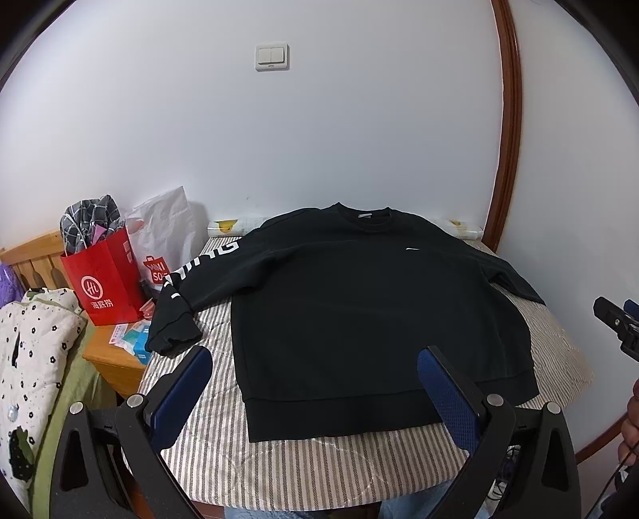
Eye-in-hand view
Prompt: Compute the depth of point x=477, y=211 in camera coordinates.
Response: It's 73.0 cm away.

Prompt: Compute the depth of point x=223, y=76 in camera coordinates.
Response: It's 45.7 cm away.

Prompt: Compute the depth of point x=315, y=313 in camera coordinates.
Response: It's 40.5 cm away.

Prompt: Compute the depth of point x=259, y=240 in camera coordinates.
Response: It's 59.1 cm away.

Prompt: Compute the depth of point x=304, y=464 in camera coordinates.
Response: It's 21.2 cm away.

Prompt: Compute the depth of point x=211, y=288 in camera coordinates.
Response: It's 44.9 cm away.

